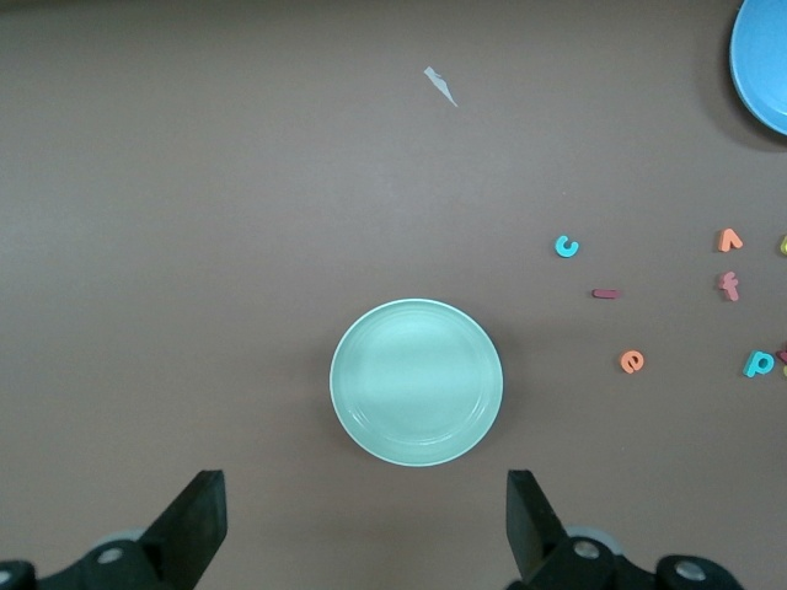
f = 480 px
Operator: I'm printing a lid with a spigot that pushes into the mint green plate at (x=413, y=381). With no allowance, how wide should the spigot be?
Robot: Approximately 18.5 cm.
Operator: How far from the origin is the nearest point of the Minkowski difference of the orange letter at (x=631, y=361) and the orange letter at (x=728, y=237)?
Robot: Approximately 14.3 cm.
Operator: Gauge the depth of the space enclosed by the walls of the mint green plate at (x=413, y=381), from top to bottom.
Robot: Approximately 1.9 cm.
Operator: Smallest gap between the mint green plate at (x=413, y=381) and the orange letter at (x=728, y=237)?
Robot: Approximately 27.4 cm.
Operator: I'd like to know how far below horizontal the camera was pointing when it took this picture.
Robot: Approximately 84°.
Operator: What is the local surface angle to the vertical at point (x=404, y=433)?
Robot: Approximately 74°.
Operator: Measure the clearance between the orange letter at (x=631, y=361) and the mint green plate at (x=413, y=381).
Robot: Approximately 13.9 cm.
